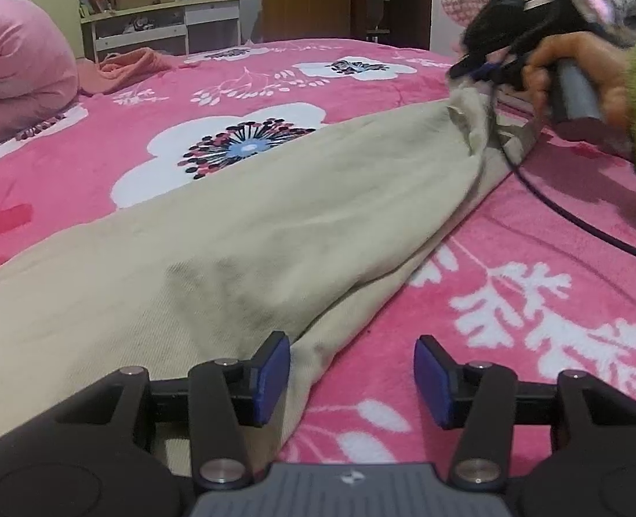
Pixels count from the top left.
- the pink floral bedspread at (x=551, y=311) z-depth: 18 centimetres
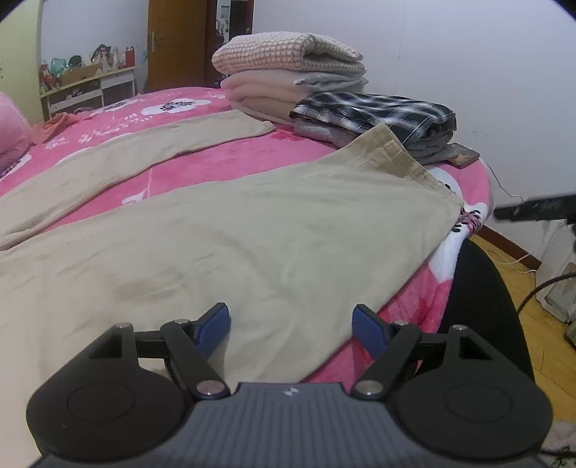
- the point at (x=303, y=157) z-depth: 38 centimetres
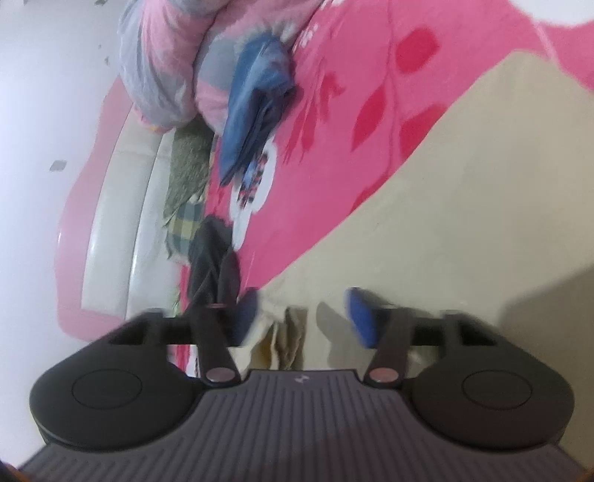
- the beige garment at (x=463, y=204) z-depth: 13 centimetres
